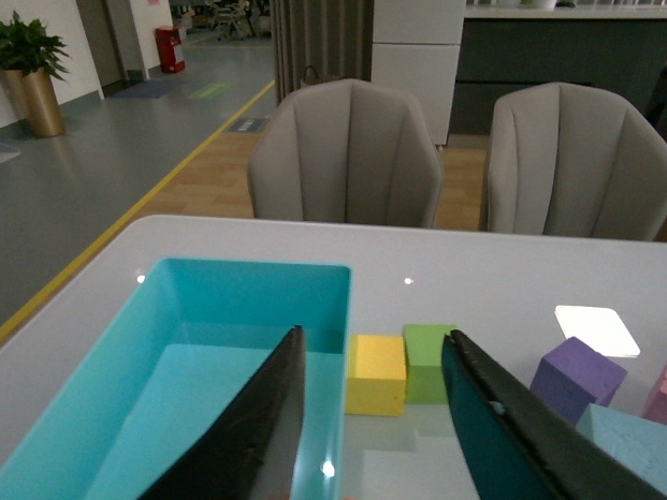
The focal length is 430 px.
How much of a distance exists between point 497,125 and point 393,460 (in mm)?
786

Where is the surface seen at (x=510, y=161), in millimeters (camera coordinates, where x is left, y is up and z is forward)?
(-388, 194, 936)

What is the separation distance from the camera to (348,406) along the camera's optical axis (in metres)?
0.433

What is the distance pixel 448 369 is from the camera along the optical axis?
9.5cm

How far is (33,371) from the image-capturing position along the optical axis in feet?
1.650

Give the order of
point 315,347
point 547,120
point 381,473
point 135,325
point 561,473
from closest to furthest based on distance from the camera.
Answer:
point 561,473 → point 381,473 → point 135,325 → point 315,347 → point 547,120

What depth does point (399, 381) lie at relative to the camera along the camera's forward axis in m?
0.409

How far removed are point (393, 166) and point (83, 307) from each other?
689 millimetres

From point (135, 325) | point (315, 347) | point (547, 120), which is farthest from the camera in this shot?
point (547, 120)

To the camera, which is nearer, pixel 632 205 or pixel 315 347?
pixel 315 347

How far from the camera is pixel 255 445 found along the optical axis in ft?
0.209

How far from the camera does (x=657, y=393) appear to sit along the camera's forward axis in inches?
15.57

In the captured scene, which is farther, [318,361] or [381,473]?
[318,361]

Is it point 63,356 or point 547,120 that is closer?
point 63,356

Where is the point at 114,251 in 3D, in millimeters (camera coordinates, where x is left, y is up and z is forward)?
(375, -3, 729)

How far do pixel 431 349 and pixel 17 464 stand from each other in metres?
0.354

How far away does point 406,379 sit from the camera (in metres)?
0.409

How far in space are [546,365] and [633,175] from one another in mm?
730

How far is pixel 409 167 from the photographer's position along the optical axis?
38.20 inches

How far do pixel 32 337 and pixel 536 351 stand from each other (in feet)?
2.102

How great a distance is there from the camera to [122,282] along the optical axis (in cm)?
65.0

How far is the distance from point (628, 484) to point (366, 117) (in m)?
0.990

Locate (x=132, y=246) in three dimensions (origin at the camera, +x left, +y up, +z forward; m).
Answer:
(0.349, 0.006, 0.742)
